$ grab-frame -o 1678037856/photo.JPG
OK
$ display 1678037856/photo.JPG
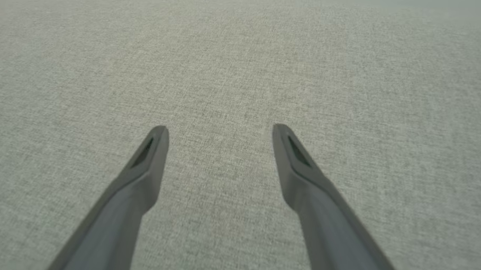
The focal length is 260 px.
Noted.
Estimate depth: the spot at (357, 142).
around 0.157 m
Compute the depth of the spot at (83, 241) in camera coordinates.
around 0.058 m
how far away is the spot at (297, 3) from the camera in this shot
around 0.300 m
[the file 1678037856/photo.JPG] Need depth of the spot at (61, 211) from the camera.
around 0.128 m
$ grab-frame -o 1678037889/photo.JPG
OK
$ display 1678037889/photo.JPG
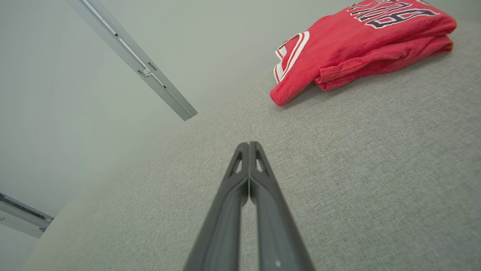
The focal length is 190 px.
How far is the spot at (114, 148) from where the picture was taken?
around 0.884 m
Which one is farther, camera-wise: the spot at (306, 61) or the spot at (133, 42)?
the spot at (133, 42)
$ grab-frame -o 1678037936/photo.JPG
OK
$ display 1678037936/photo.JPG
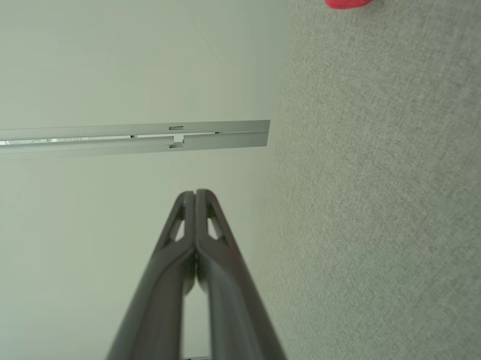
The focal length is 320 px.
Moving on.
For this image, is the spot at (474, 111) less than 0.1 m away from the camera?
nope
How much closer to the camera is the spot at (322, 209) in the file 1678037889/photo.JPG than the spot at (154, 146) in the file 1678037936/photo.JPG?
0.482 m
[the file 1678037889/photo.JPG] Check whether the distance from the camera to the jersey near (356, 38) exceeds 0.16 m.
yep
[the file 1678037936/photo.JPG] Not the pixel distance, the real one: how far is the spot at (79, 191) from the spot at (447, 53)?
around 0.677 m
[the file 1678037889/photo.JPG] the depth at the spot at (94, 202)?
around 0.438 m
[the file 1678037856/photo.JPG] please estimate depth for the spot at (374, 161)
around 0.149 m
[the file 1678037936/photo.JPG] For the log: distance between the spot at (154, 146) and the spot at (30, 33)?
around 0.306 m
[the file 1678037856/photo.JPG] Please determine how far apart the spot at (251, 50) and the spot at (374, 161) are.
around 0.126 m
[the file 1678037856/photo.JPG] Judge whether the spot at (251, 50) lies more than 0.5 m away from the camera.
nope
